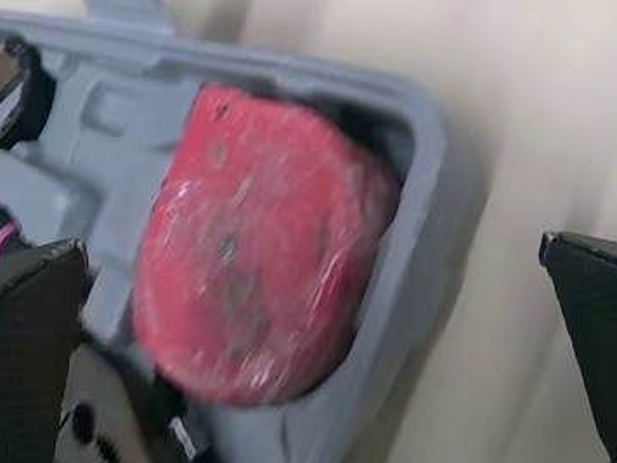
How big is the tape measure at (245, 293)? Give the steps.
Actual span ≈ 5.7 cm
Edge pixels: (209, 401), (307, 108)
Apparent span = √((307 − 209)² + (401 − 108)²) = 309 px
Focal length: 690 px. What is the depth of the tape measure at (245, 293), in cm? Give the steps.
Distance = focal length × actual span / apparent span = 690 × 5.7 / 309 = 12.7 cm
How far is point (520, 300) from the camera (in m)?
0.107
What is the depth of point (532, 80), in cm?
11.5
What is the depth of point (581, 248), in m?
0.094
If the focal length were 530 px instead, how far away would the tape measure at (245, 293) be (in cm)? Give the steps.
Distance = focal length × actual span / apparent span = 530 × 5.7 / 309 = 9.8 cm
